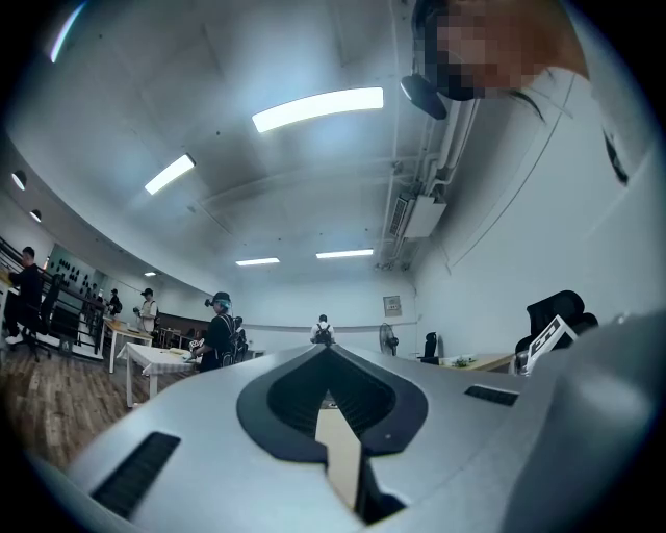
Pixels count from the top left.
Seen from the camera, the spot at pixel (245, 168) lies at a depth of 2.3 meters.
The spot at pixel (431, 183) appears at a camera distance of 1.8 meters.
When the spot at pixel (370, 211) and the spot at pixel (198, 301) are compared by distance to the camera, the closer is the spot at pixel (370, 211).
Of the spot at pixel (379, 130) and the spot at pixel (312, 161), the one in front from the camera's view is the spot at pixel (379, 130).
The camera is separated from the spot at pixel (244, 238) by 3.8 meters.
